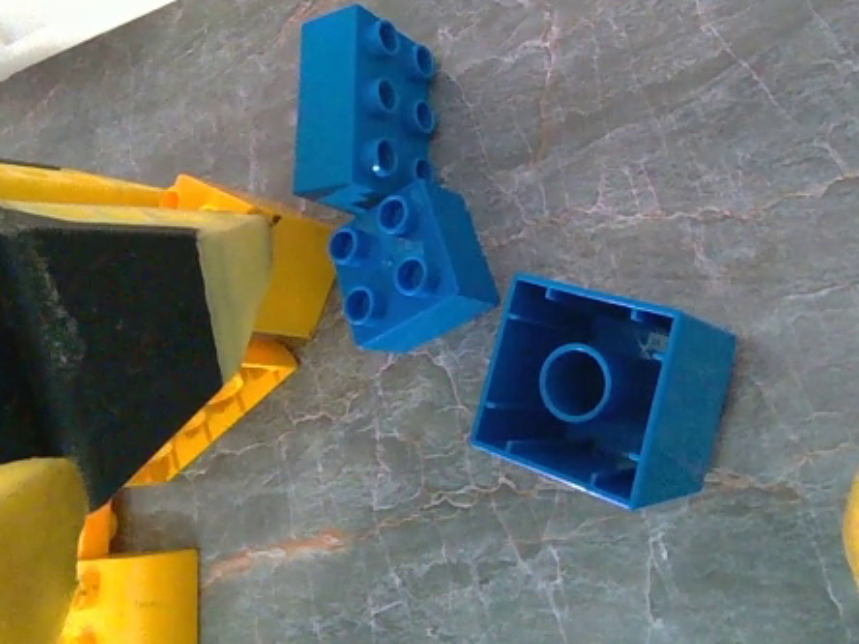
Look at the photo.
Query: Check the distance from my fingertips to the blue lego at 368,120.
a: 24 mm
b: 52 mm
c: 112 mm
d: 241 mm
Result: c
